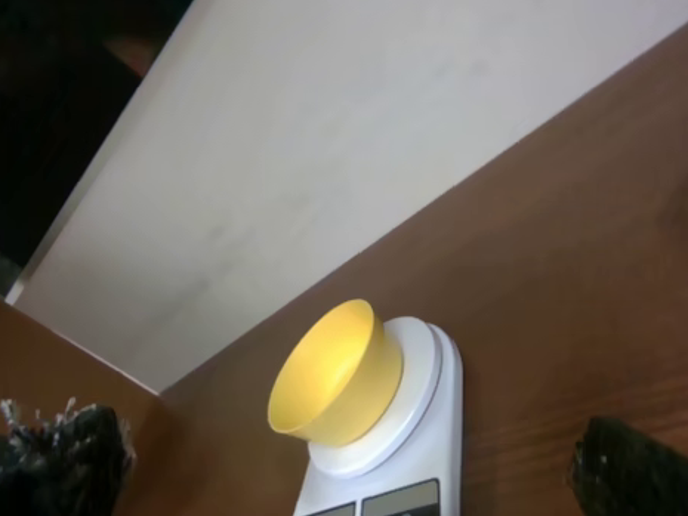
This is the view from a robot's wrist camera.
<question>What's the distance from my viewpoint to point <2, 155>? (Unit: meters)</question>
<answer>0.879 meters</answer>
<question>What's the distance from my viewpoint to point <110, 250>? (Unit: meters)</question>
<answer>0.855 meters</answer>
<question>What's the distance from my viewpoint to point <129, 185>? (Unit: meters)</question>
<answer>0.756 meters</answer>
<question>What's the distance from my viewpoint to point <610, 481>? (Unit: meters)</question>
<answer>0.083 meters</answer>
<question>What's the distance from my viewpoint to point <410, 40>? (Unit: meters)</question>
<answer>0.539 meters</answer>
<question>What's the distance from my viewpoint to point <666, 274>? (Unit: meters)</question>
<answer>0.291 meters</answer>
